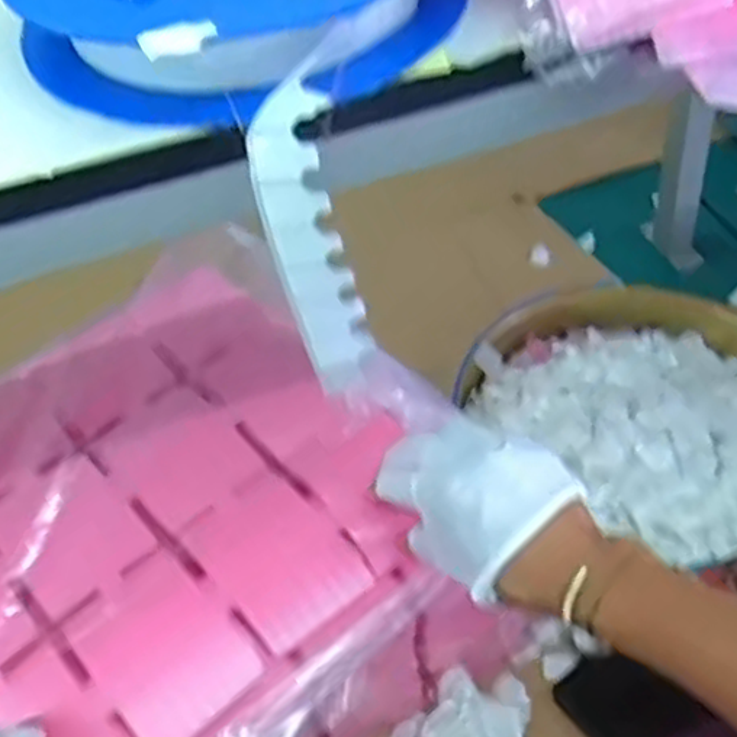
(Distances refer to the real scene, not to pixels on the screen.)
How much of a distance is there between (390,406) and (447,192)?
45.6 centimetres

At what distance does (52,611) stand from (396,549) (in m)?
0.203

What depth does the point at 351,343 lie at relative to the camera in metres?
0.442

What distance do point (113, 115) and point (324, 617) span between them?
298mm

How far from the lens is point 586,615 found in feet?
1.605

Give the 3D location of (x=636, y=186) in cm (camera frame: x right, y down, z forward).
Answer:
(27.8, -18.9, 100.8)

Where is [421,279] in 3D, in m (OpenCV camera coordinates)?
(0.058, -0.097, 1.063)

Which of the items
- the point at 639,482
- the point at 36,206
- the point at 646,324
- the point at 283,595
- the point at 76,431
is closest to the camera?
the point at 36,206

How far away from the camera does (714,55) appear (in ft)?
1.324

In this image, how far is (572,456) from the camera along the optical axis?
0.802 meters

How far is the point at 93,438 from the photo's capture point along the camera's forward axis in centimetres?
64.1

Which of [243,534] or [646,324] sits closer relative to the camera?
[243,534]

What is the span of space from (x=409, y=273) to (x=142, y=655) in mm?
608

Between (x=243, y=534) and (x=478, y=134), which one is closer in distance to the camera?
(x=478, y=134)

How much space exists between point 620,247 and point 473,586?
581 millimetres

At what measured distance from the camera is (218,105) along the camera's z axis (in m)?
0.390

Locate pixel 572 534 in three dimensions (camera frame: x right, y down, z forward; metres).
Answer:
(0.108, 0.088, 0.517)

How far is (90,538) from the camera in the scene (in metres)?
0.591

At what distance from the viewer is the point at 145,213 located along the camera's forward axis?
406mm

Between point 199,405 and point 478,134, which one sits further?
point 199,405

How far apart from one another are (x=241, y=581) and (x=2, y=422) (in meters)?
0.211

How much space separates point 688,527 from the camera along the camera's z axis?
73.2 centimetres

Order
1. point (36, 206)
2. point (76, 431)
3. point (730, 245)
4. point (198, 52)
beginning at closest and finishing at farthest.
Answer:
point (198, 52), point (36, 206), point (76, 431), point (730, 245)
